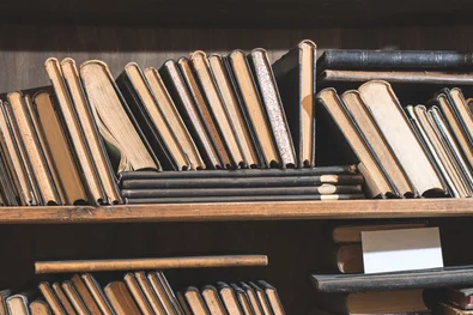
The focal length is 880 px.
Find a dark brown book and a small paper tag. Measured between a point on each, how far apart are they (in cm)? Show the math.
Dark brown book: pixel (299, 96), depth ≈ 154.2 cm
Small paper tag: pixel (401, 249), depth ≈ 158.7 cm
Gap across the image ≈ 32.9 cm
Depth gap = 158.7 - 154.2 = 4.5 cm
Straight-line distance = sqrt(gap across the image^2 + depth gap^2) = sqrt(32.9^2 + 4.5^2) = 33.2 cm
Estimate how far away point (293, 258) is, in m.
1.813
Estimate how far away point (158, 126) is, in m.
1.547
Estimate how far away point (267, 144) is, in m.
1.555
